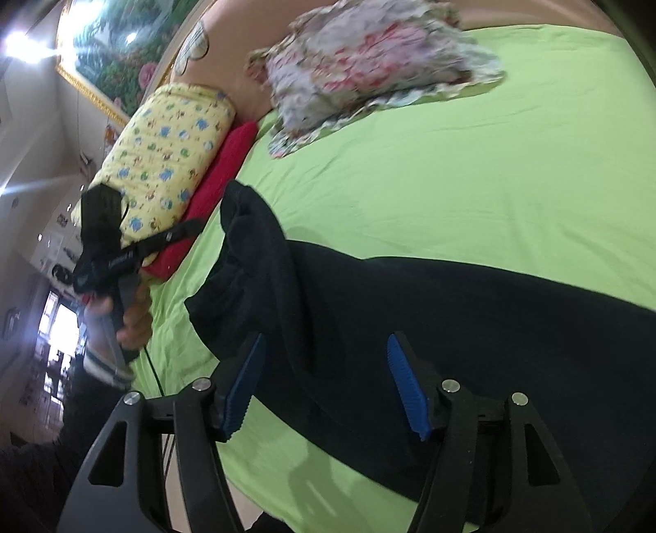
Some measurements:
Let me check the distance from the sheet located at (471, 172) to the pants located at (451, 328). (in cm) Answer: 15.3
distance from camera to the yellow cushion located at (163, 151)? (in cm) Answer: 46.6
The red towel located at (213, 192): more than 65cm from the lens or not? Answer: No.
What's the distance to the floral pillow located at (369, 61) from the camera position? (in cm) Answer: 27.5
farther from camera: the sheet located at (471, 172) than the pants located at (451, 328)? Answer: Yes.
